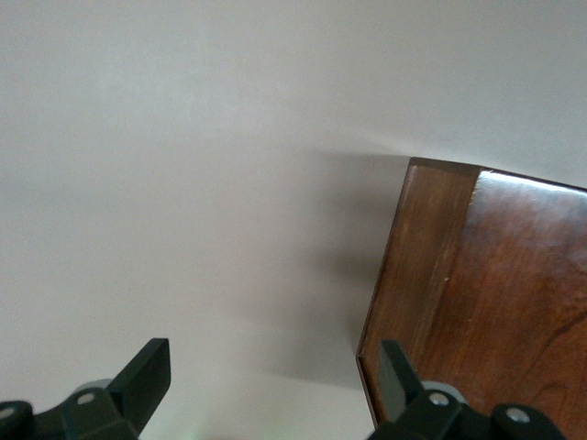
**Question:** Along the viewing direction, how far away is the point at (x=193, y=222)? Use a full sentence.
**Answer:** The distance from the camera to the point at (x=193, y=222) comes out to 558 mm.

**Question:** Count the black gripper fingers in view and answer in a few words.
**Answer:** Two gripper fingers.

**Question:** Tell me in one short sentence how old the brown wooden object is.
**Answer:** I can't tell its age from the photo.

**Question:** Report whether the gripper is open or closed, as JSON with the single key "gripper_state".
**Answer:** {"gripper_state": "open"}

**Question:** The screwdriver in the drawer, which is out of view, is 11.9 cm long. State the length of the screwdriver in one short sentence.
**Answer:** The screwdriver is 11.9 cm long.

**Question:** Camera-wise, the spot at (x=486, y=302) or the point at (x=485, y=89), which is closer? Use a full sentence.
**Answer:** Measured from the camera, the closer of the spot at (x=486, y=302) and the point at (x=485, y=89) is the spot at (x=486, y=302).

